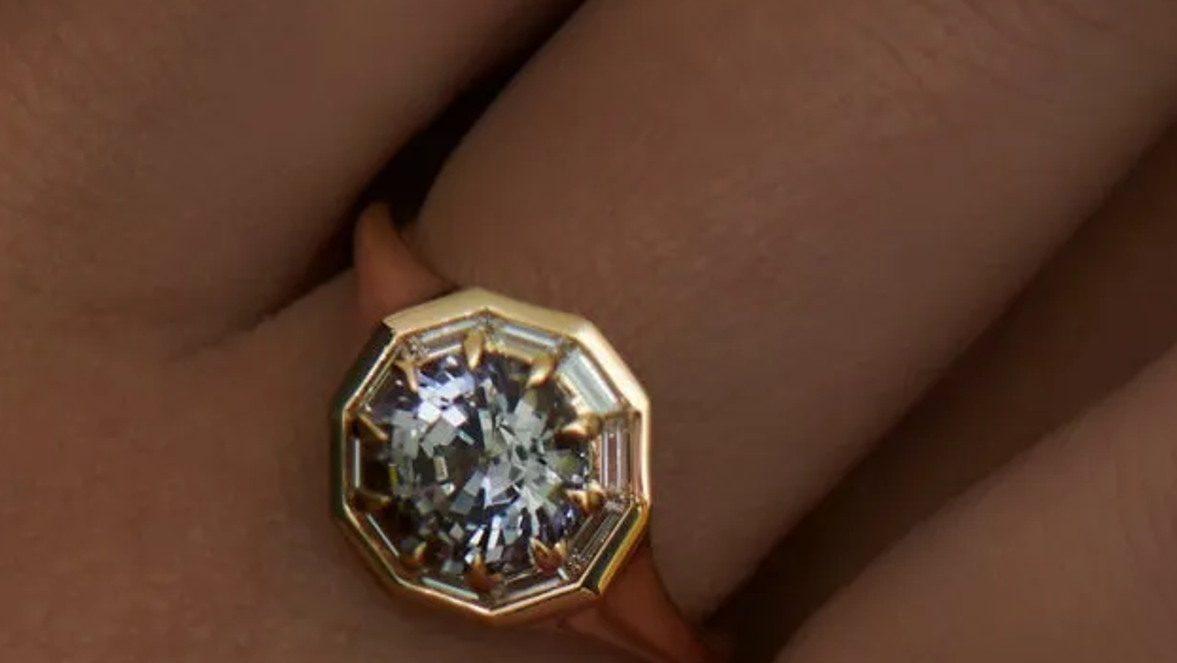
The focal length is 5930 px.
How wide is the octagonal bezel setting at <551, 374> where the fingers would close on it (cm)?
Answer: 1.1 cm.
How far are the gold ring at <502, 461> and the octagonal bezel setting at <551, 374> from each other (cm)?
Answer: 0.4 cm.
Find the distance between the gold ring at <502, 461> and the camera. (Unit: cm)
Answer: 19.6 cm.
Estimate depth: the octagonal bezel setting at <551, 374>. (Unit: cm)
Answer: 19.8 cm.
